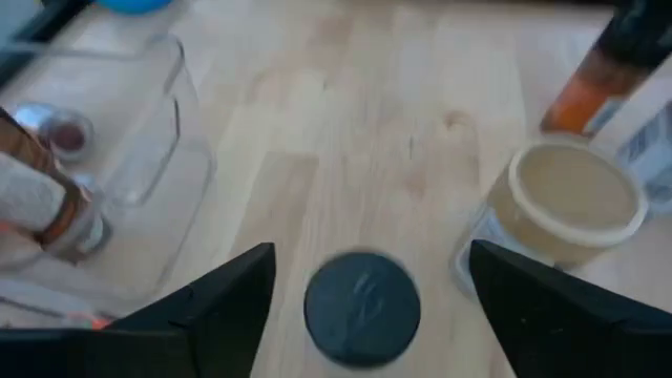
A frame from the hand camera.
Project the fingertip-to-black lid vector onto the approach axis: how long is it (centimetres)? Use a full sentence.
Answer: Depth-wise, along the approach, the black lid lies in front of the fingers by 0.9cm.
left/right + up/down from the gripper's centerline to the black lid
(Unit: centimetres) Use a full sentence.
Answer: In its own frame, the gripper should go toward the black lid by 0.1cm left and 2.9cm down.
